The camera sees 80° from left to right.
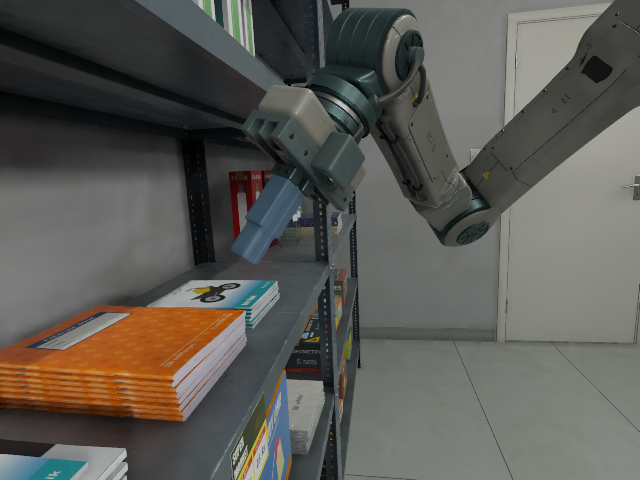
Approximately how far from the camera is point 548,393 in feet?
6.55

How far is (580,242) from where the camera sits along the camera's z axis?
2.42 metres

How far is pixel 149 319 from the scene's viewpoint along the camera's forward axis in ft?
1.74

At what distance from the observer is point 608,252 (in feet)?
7.90

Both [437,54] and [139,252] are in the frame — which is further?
[437,54]

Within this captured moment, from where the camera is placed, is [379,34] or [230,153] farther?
[230,153]

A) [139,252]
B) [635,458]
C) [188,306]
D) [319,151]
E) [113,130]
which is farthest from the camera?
[635,458]

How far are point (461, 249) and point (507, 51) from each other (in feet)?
4.01

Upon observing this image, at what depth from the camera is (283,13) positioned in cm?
126.5

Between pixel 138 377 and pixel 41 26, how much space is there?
0.33 meters

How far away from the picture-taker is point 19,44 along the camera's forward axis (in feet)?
1.11

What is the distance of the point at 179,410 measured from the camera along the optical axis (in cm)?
38.4

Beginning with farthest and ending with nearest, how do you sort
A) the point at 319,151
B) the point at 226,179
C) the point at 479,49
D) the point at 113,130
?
the point at 479,49 > the point at 226,179 > the point at 113,130 > the point at 319,151

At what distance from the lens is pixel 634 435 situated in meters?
1.67

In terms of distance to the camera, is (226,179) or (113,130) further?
(226,179)

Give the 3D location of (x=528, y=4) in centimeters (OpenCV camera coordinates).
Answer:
(121.3, -137.0, 223.4)

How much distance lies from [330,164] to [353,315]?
6.929 feet

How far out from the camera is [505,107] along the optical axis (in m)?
2.34

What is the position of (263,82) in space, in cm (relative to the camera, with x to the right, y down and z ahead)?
(-7.1, -19.8, 48.2)

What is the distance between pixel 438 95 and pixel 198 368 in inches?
94.31

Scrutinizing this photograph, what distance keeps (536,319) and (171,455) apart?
2726mm

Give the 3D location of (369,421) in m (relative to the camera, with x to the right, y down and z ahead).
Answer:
(0.237, 0.870, 1.842)

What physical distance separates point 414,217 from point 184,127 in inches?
72.17
